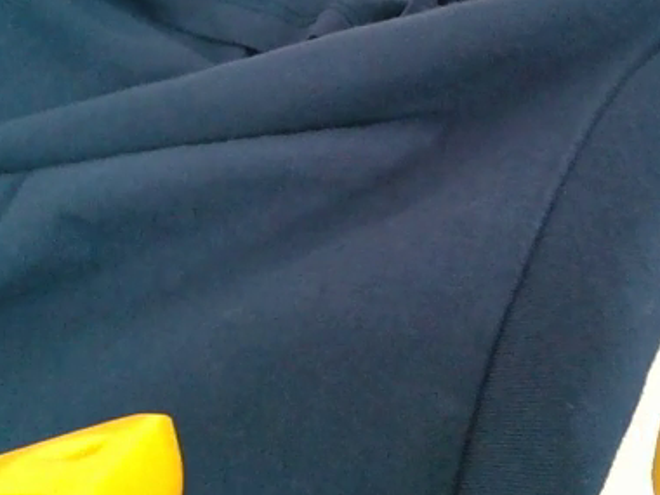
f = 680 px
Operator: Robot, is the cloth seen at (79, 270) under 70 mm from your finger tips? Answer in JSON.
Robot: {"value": false}
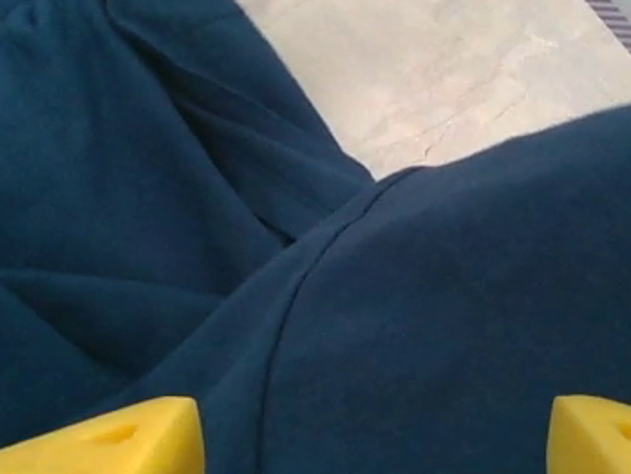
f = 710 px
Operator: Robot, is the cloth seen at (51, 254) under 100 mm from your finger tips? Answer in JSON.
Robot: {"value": false}
